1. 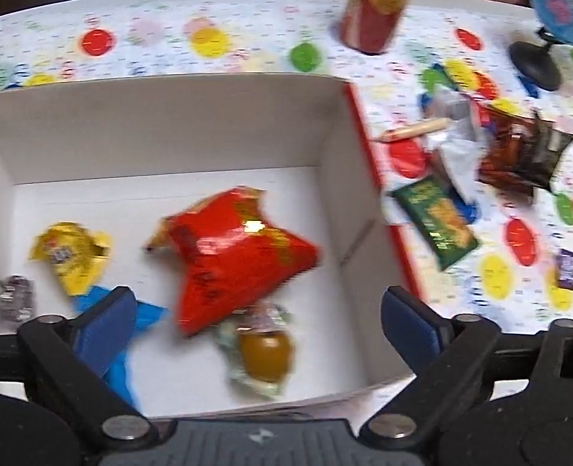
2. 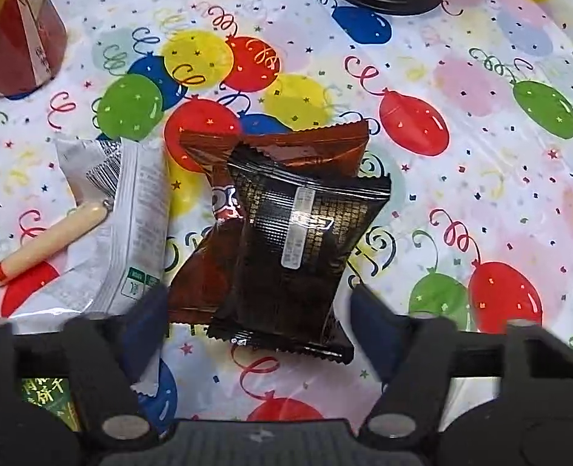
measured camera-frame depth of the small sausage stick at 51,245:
21.3 centimetres
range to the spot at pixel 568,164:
23.9 centimetres
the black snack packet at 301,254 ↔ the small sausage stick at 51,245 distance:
14.2 centimetres
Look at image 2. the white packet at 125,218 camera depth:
18.7 centimetres
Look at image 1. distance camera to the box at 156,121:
31.9 centimetres
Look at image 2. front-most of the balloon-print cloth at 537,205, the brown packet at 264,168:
The brown packet
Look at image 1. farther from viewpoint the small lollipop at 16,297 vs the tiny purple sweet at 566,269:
The tiny purple sweet
